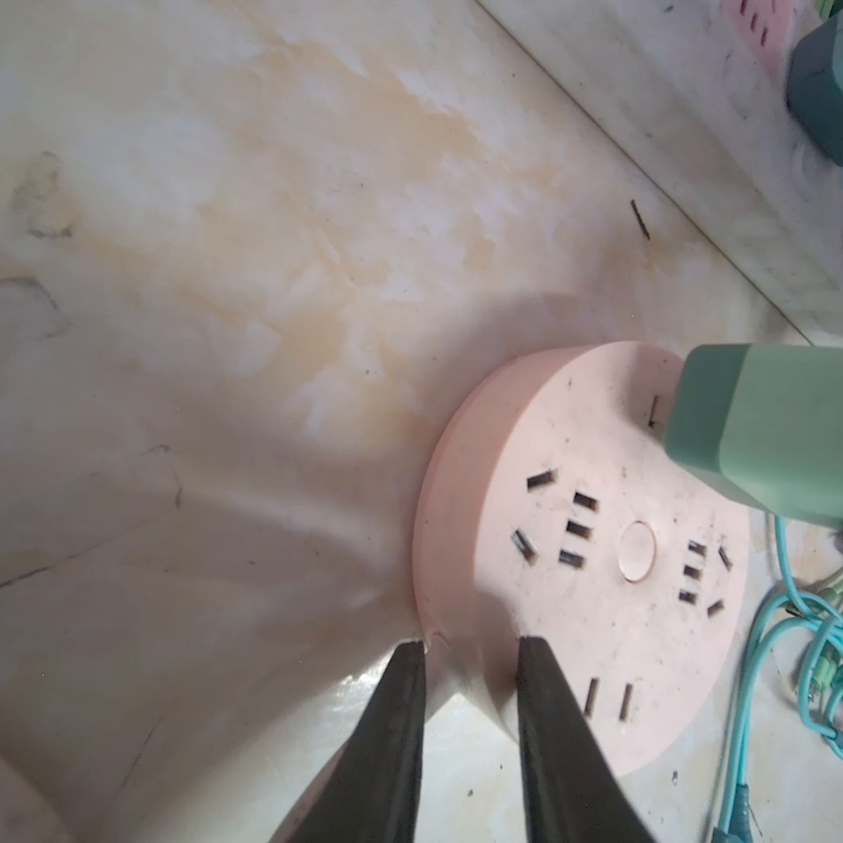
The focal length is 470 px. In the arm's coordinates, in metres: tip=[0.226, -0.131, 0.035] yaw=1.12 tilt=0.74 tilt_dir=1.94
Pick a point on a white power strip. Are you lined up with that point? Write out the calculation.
White power strip: pixel (673, 72)
Where the gripper would land if it went straight down: (466, 670)
Offset right in the picture ≈ 0.062 m
Offset up in the picture ≈ 0.136 m
Picture right, in the arm's axes = (cos(yaw), sin(yaw)) = (cos(1.12), sin(1.12)) = (0.436, 0.900)
Picture up, in the arm's axes = (-sin(yaw), cos(yaw)) = (-0.900, 0.436)
Move = offset right * picture right + offset up * picture up = 0.062 * (0.436, 0.900) + 0.136 * (-0.900, 0.436) = (-0.095, 0.115) m
New position = tip + move = (0.226, -0.131) + (-0.095, 0.115) = (0.131, -0.016) m
Length of the move = sqrt((-0.095)^2 + 0.115^2) = 0.149 m
Lined up (within 0.02 m)? 0.149 >= 0.02, so no
